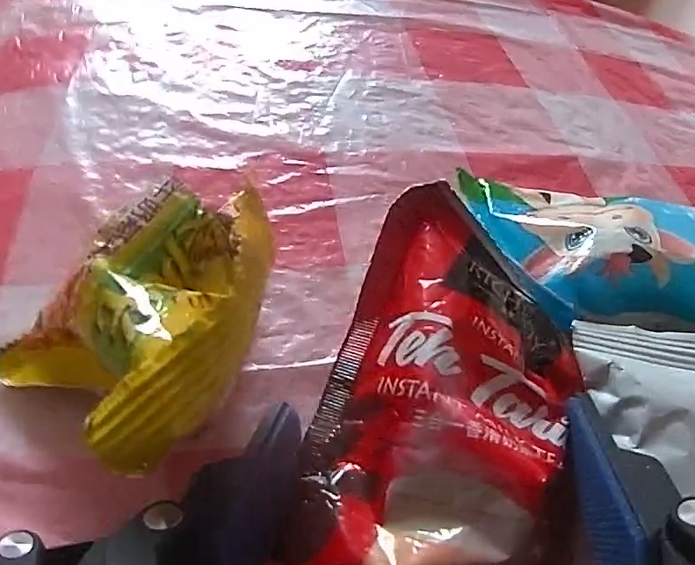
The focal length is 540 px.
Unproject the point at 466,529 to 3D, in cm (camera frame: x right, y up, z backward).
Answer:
(2.0, -4.4, -8.6)

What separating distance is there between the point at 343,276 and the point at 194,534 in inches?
4.03

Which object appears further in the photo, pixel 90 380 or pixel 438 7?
pixel 438 7

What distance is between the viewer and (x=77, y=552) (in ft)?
0.239

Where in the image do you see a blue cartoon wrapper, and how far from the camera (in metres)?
(614, 244), 0.139 metres

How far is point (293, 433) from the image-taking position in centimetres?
10.6

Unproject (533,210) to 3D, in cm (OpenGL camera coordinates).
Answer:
(5.6, 2.2, -15.6)

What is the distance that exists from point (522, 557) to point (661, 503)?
29 mm

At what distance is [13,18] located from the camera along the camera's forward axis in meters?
0.242

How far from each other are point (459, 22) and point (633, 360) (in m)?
0.245

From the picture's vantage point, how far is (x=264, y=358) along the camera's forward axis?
14.5 cm

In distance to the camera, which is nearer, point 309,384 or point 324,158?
point 309,384

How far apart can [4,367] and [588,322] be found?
0.525 feet

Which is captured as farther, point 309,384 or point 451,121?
point 451,121

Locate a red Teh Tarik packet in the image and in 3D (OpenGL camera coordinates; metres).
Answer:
(438, 428), at (0.016, -0.027, -0.094)

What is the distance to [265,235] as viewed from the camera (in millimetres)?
103

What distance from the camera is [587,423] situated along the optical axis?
93 millimetres

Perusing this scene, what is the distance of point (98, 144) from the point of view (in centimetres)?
18.7

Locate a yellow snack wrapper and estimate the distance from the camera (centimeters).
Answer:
(157, 314), 8.2 centimeters

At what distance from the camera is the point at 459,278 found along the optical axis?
11.4 centimetres

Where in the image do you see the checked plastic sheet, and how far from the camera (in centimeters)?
[307,49], 24.4 centimeters
